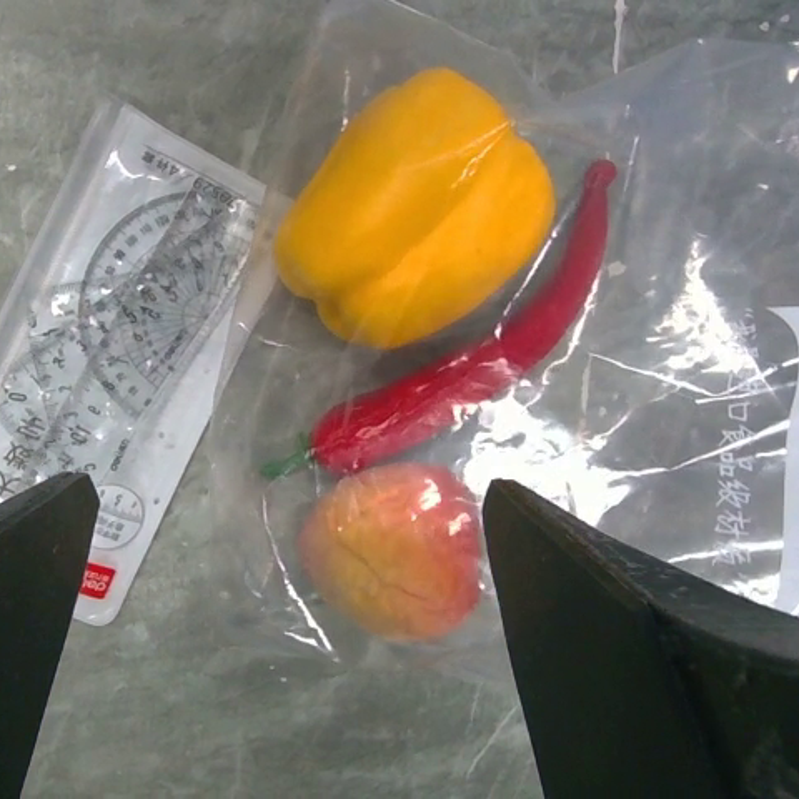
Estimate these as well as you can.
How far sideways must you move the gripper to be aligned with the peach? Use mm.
right by 30

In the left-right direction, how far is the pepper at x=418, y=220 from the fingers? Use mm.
right by 36

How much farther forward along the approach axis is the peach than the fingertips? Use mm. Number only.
35

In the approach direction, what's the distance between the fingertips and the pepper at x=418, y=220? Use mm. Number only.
96

